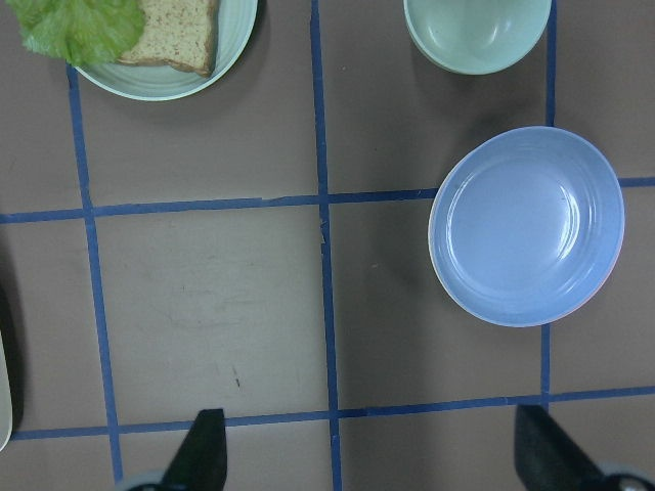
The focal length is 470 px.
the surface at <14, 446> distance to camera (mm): 521
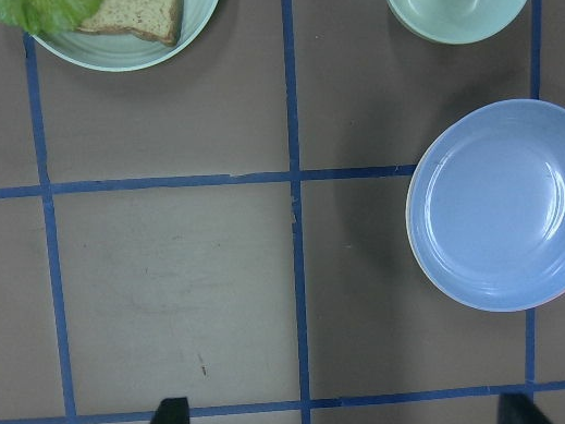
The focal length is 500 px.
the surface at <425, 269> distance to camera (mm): 487
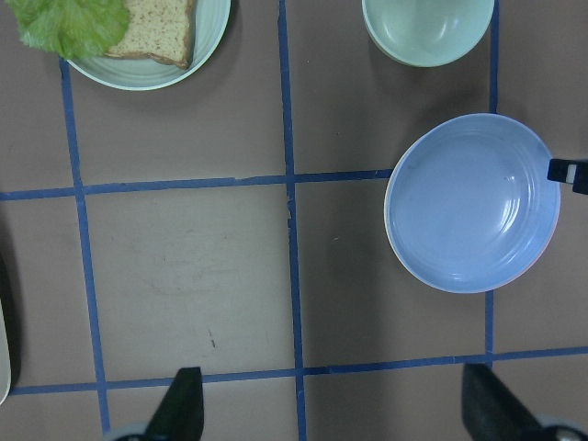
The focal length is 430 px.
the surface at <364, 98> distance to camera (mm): 493
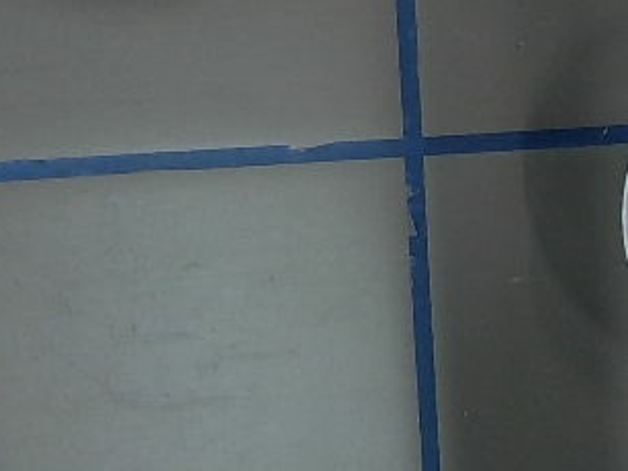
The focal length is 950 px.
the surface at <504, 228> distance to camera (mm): 500
